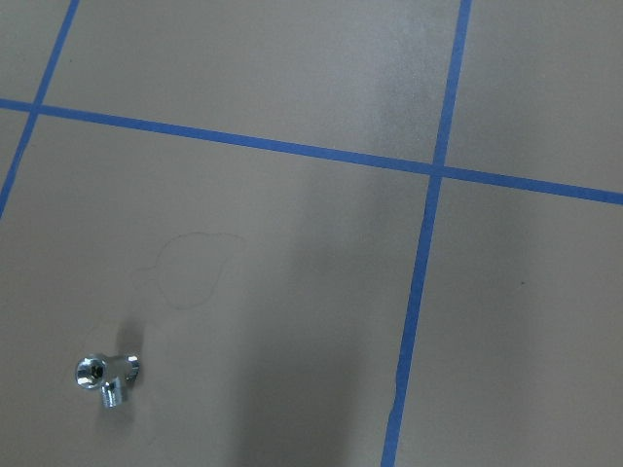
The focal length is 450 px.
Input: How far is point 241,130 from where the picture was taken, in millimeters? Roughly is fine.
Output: 424
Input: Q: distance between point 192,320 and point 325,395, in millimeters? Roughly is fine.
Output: 131
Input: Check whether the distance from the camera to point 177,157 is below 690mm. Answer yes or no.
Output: yes
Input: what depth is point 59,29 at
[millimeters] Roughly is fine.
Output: 474
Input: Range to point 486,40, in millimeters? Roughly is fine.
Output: 414
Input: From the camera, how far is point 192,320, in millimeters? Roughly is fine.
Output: 391
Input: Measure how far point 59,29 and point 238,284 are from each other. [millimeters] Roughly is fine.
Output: 340
